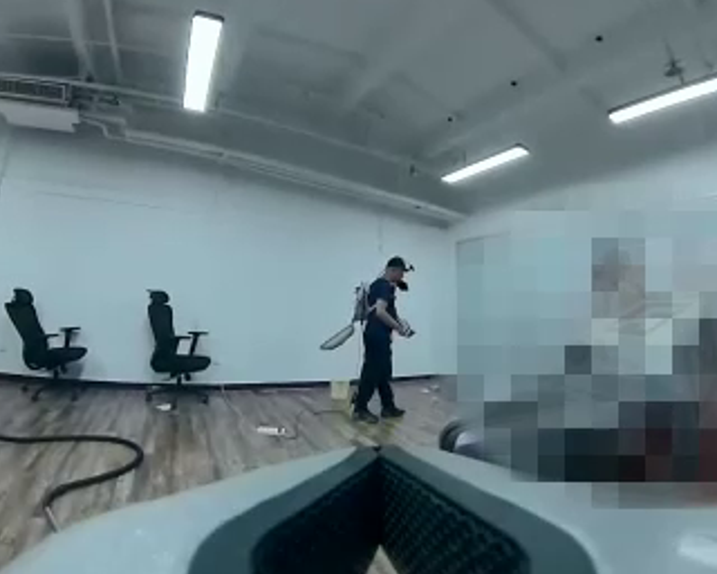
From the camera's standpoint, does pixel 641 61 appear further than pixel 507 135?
No

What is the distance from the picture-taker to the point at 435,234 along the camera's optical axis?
19.017ft

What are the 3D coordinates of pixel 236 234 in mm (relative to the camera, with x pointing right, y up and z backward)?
(-1530, 662, -4122)

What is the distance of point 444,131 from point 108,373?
5.26m

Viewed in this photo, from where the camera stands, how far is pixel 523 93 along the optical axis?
3.33 m

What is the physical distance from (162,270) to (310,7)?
3153 millimetres

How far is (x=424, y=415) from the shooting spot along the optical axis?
3489 millimetres

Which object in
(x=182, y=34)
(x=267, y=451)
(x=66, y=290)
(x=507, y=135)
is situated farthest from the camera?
(x=507, y=135)

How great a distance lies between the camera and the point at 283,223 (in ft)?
14.57

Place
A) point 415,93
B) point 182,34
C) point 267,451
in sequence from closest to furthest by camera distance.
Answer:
point 267,451
point 182,34
point 415,93

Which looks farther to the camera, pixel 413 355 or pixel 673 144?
pixel 413 355

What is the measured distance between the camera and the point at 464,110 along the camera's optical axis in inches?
158.92

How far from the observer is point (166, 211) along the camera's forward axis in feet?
12.19

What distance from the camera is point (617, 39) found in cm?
230.7

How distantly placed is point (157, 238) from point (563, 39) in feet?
15.76

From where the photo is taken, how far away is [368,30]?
9.268 feet

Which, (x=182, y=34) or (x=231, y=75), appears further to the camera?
(x=231, y=75)

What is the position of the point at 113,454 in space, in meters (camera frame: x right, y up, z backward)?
(-1.656, -1.117, -1.878)

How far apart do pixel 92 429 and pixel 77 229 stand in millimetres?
2289

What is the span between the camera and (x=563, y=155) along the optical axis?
4.03m

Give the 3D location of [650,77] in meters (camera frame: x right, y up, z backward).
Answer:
(3.020, 2.202, -2.529)

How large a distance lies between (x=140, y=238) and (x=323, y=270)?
236.8cm

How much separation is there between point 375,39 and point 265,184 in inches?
89.00
